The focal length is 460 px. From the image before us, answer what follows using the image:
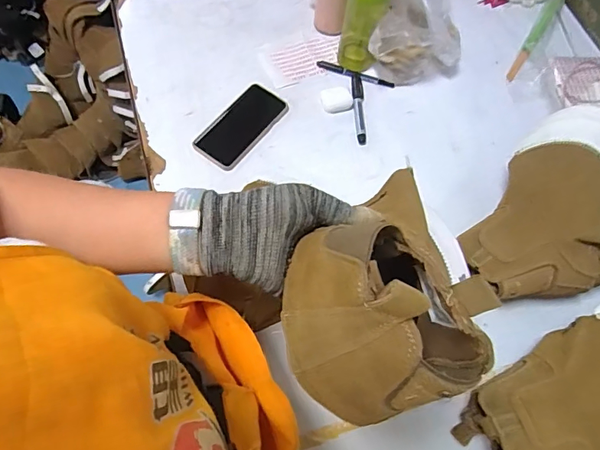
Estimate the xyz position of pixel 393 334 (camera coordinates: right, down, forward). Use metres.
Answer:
(0.053, 0.062, 0.257)

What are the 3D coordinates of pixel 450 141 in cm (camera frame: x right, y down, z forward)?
(26.0, -14.5, 78.9)

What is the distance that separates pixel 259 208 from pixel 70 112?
1.533 meters

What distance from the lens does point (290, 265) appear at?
35.6cm

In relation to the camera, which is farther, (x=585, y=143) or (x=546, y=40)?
(x=546, y=40)

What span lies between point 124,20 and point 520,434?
3.044 ft

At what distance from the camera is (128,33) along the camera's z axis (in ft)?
2.809

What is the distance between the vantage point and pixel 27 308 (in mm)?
222

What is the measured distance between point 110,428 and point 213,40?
769 mm

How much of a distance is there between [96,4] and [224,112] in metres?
0.945

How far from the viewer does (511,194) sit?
2.146 ft

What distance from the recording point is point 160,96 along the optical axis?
79.7cm

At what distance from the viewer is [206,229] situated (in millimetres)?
338

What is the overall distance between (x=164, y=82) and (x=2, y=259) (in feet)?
2.063

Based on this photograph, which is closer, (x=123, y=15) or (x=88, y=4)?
(x=123, y=15)

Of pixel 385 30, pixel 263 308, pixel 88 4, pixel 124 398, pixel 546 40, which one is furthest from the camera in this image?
pixel 88 4

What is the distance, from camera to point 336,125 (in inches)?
30.93

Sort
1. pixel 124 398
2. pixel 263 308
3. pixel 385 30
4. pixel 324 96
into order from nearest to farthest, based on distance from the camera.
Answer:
1. pixel 124 398
2. pixel 263 308
3. pixel 385 30
4. pixel 324 96

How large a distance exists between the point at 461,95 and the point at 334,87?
9.23 inches

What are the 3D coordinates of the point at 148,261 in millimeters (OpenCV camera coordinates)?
(-116, 28, 348)

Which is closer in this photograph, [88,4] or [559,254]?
[559,254]

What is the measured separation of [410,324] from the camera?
251 millimetres

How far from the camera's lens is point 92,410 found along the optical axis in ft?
0.748
